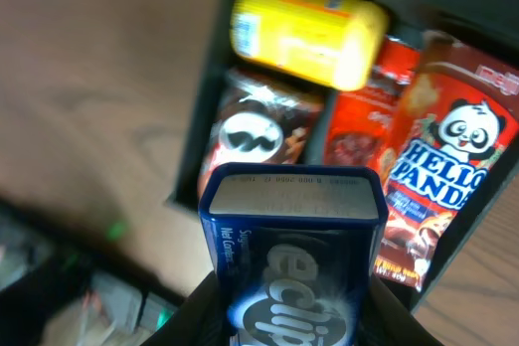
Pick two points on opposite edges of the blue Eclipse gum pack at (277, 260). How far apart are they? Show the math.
Physical size: about 3.5 cm
Opposite edges: (213, 260), (373, 260)
Apparent size = 373 - 213 = 160 px
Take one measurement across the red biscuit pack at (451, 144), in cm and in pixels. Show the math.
Physical size: about 13.8 cm
Opposite edges: (386, 278), (493, 58)
Apparent size = sqrt((493 - 386)^2 + (278 - 58)^2) = 245 px
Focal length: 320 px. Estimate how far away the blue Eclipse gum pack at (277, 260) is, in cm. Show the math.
Depth = focal length * physical size / apparent size = 320 * 3.5 / 160 = 7.0 cm
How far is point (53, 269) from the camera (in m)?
0.373
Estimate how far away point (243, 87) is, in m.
0.214
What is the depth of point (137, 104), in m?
0.315
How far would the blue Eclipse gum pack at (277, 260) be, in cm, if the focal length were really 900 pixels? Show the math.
Depth = focal length * physical size / apparent size = 900 * 3.5 / 160 = 19.7 cm
